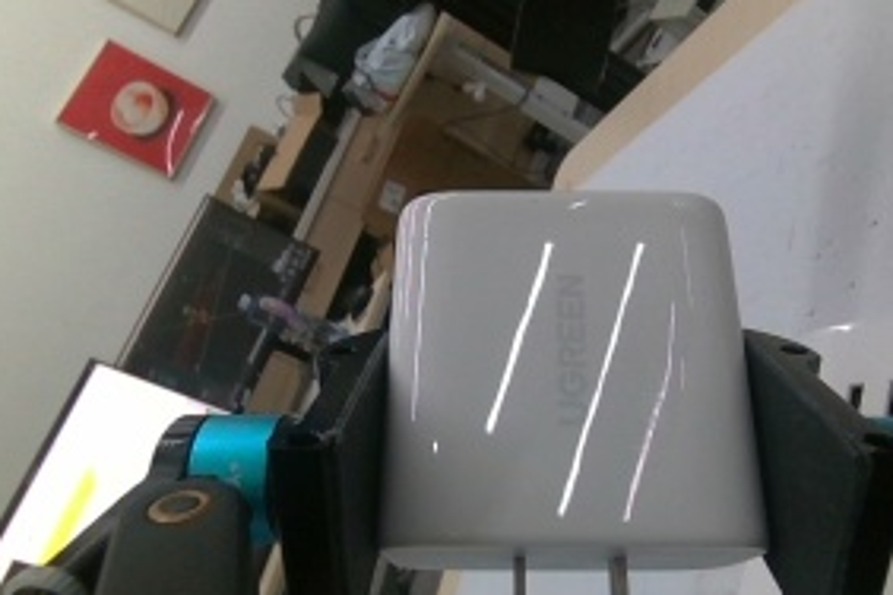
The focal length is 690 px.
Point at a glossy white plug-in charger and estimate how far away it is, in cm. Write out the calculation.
Pixel: (571, 454)
Endpoints: (391, 381), (745, 381)
Apparent size = 745 - 391 = 354 px
Physical size ≈ 4.2 cm
Depth = focal length * physical size / apparent size = 690 * 4.2 / 354 = 8.2 cm
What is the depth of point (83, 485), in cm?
154.1
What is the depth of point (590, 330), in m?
0.081
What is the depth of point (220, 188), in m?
3.199
